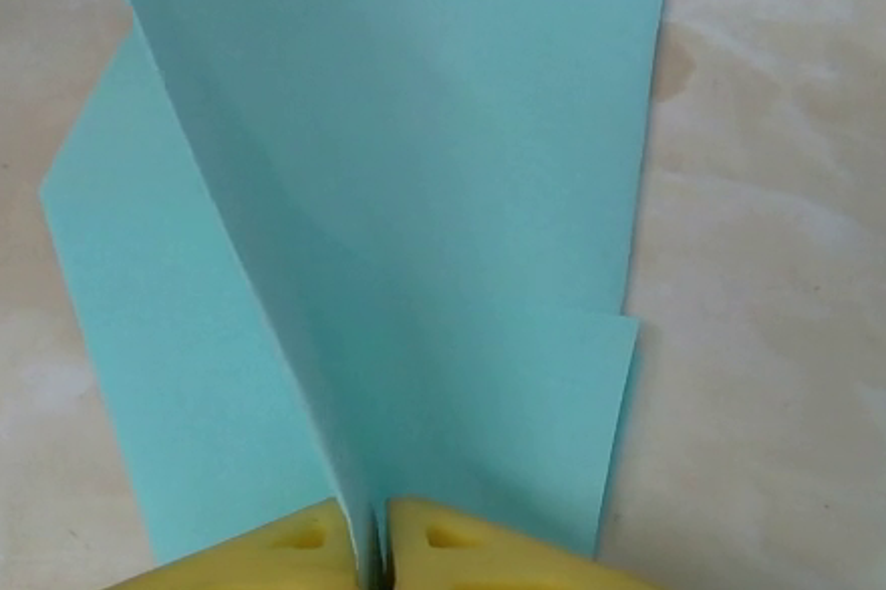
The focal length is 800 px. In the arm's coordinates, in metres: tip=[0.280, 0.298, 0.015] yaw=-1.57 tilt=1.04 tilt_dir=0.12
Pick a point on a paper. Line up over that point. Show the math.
Paper: at (399, 15)
Going straight down, the gripper lands at: (387, 548)
Gap right in the picture ≈ 0.004 m
Gap up in the picture ≈ 0.088 m
Picture right, in the arm's axes = (cos(yaw), sin(yaw)) = (cos(-1.57), sin(-1.57)) = (0.001, -1.000)
Picture up, in the arm's axes = (-sin(yaw), cos(yaw)) = (1.000, 0.001)
Move = gap right × picture right + gap up × picture up = 0.004 × (0.001, -1.000) + 0.088 × (1.000, 0.001) = (0.088, -0.004) m
Goal = tip + move = (0.280, 0.298) + (0.088, -0.004) = (0.368, 0.294) m
Distance to move = √(0.088² + (-0.004)²) = 0.088 m
Lined up to begin with (within 0.02 m)? 0.088 ≥ 0.02, so no
